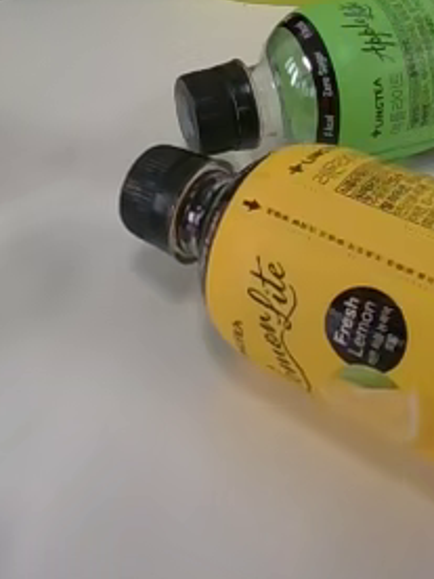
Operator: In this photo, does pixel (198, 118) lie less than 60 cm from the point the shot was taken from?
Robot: yes
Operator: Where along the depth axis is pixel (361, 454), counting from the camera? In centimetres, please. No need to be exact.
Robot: Looks like 22 cm.
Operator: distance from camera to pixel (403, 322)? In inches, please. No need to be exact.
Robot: Depth: 7 in.
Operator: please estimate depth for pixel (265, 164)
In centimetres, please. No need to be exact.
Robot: About 21 cm from the camera.
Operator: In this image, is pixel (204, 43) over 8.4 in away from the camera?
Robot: yes
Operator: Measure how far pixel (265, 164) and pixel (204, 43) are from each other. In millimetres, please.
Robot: roughly 206 mm
